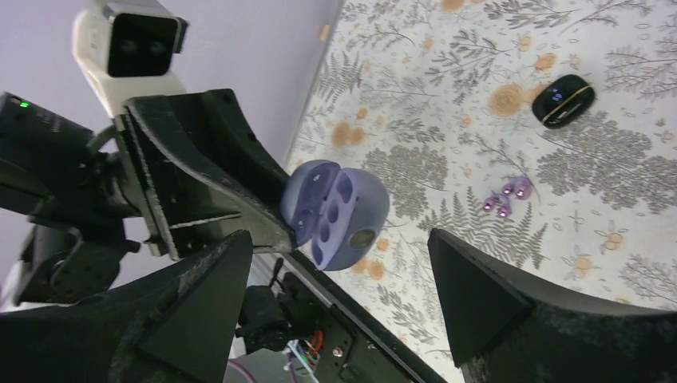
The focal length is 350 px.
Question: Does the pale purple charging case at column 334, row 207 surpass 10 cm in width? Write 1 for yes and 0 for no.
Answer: 0

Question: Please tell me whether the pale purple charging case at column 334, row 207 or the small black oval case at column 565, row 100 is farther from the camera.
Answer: The small black oval case

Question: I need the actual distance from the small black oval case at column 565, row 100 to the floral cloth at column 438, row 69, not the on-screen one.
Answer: 18.4 cm

